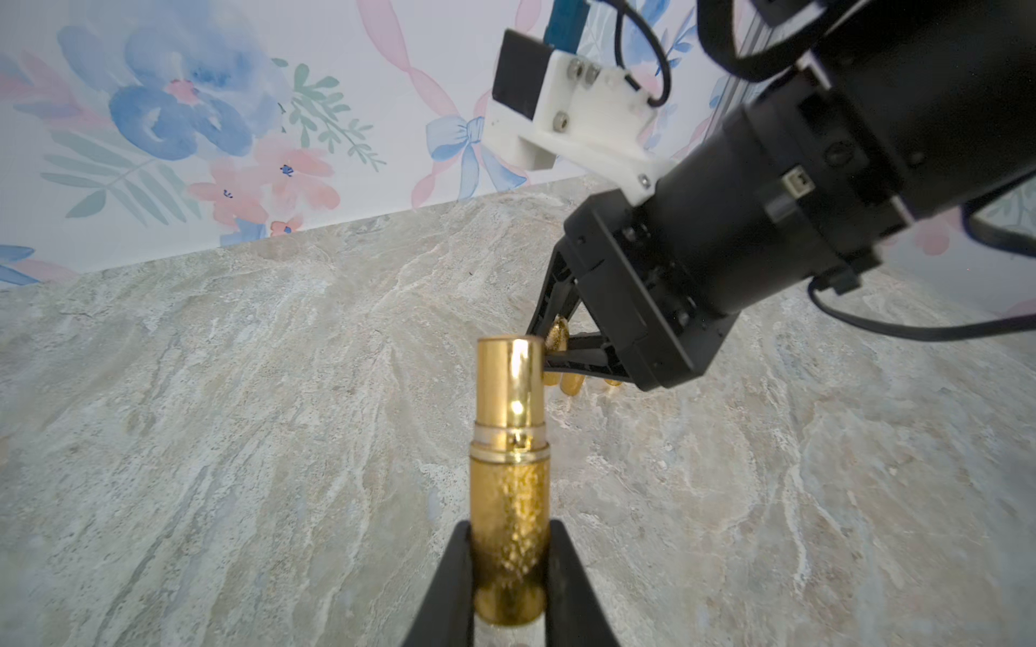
From the image, the width of the gold cap seen at (509,392) is estimated at 0.6 inches.
Straight-line distance, the gold bullet-shaped lipstick seen at (509,443) to the gold cap seen at (509,392): 0.4 inches.
